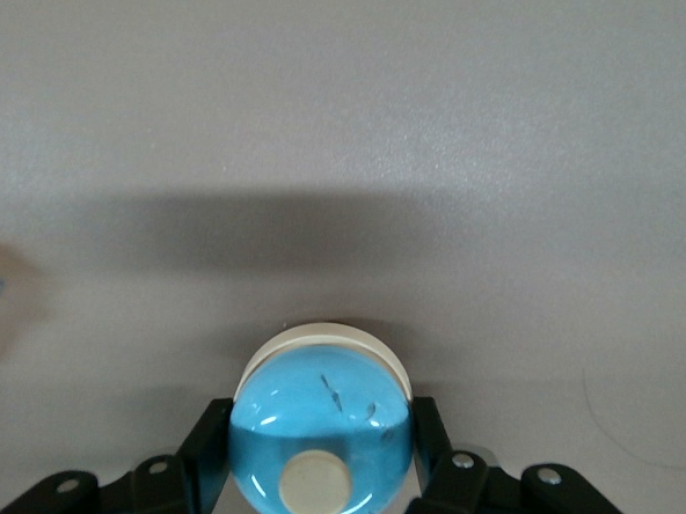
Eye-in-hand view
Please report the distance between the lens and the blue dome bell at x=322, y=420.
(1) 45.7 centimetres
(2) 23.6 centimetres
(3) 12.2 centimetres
3
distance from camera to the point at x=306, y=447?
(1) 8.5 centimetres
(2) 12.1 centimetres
2
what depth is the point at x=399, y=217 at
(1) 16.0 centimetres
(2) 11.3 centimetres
1
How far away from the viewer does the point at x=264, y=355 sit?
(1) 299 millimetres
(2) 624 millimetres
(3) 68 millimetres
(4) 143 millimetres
4
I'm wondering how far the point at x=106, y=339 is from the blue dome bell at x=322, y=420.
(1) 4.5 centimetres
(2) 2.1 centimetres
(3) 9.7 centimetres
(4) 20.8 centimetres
3
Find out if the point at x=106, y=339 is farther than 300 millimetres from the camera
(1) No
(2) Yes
1
